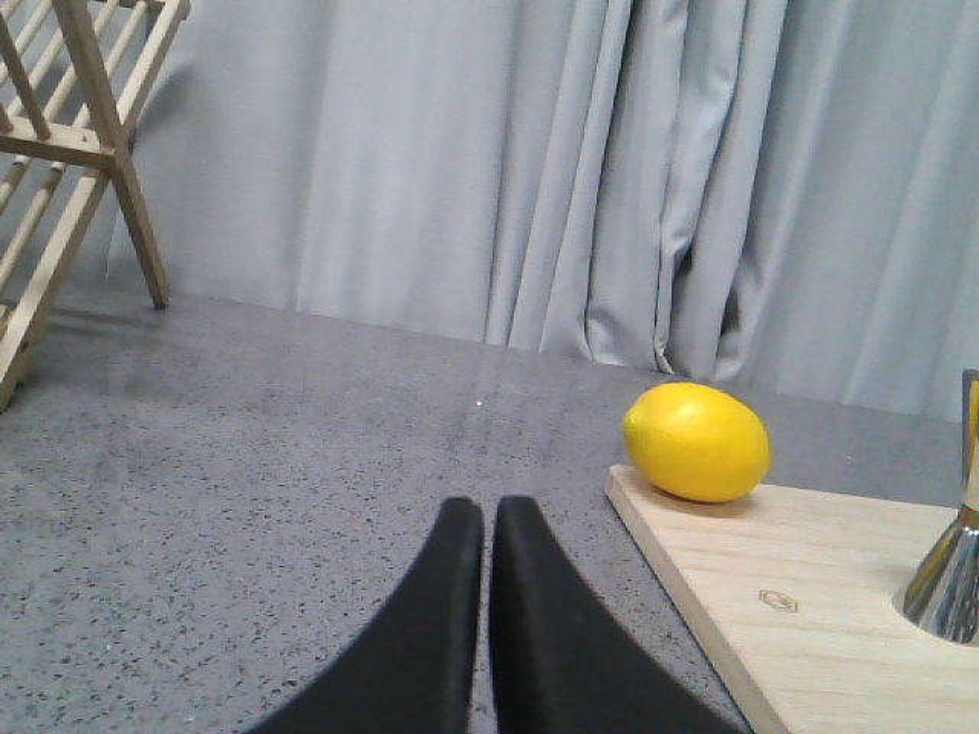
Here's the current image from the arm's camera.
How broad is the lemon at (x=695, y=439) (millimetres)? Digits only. 79
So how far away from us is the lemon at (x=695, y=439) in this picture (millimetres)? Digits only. 398
